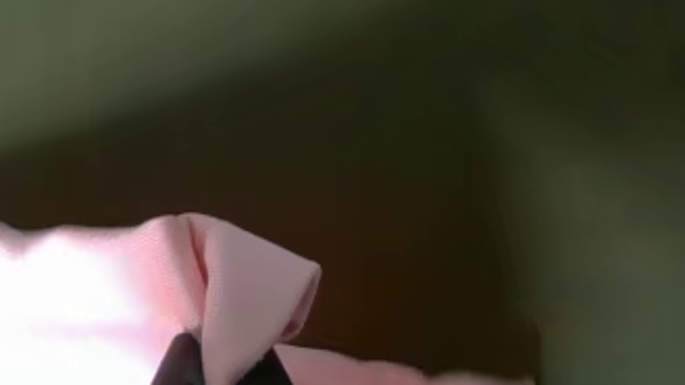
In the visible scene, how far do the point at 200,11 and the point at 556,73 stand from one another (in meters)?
0.096

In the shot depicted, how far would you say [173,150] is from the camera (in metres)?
0.191

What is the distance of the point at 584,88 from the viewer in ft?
0.577

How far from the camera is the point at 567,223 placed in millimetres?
178

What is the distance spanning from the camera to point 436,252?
18.2 cm

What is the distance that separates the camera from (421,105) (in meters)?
0.181

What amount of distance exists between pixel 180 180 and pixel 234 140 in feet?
0.065

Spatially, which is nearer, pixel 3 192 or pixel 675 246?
pixel 675 246

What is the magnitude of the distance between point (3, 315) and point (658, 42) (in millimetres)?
194

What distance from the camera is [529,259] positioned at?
0.179 metres

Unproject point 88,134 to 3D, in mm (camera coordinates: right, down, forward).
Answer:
(-77, -17, 195)

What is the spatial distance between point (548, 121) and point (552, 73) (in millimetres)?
12

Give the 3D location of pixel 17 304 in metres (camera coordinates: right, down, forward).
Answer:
(-0.098, 0.035, 0.194)

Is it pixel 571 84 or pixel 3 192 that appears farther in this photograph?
pixel 3 192

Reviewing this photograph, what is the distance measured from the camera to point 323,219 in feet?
0.610

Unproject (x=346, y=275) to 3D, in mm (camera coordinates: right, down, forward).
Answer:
(0, 22, 186)

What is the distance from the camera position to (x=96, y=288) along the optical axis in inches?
7.46

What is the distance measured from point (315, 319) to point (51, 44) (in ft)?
0.377

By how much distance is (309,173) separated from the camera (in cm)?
18.6
